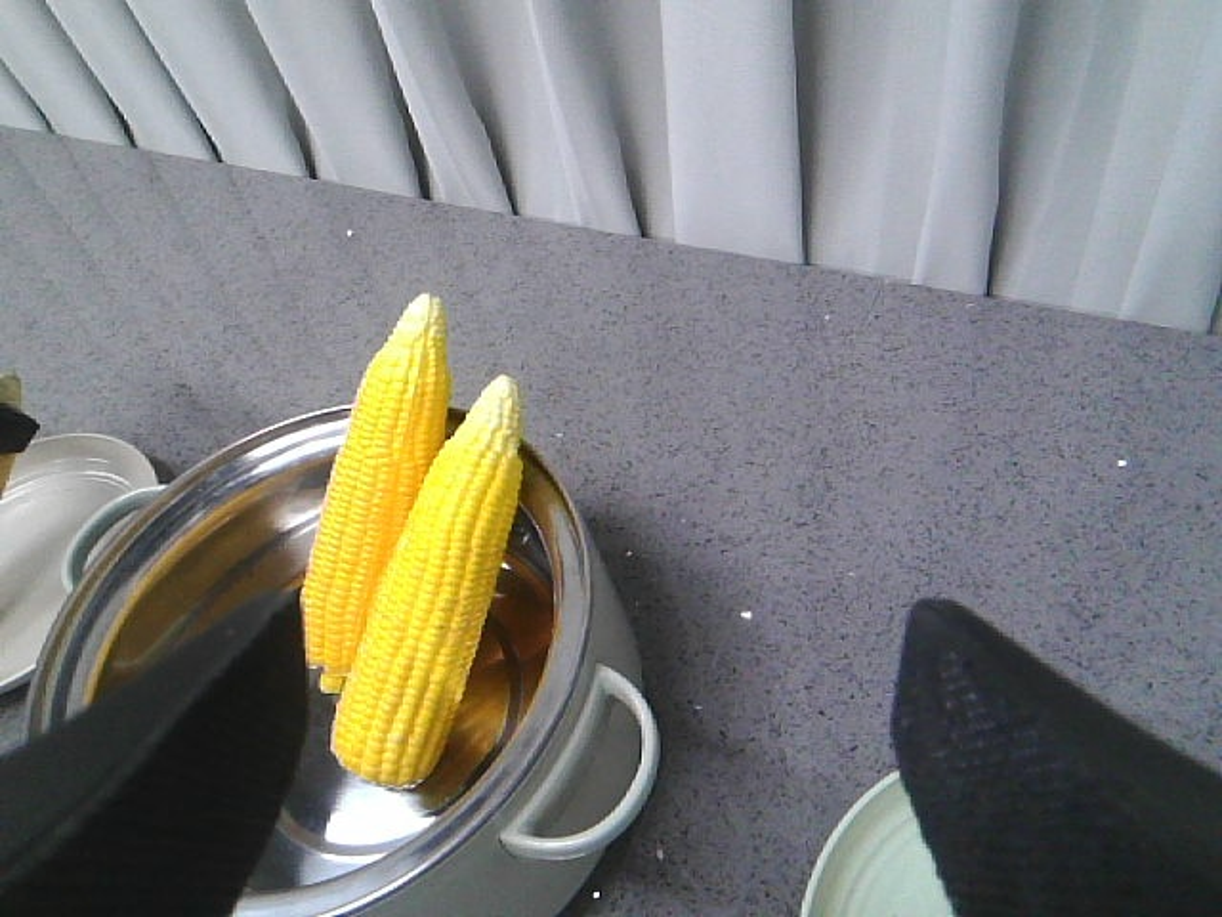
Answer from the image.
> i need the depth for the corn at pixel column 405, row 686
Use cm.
around 40.2 centimeters
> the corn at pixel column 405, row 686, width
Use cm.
around 4.5 centimeters
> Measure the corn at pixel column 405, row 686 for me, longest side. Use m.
around 0.179 meters
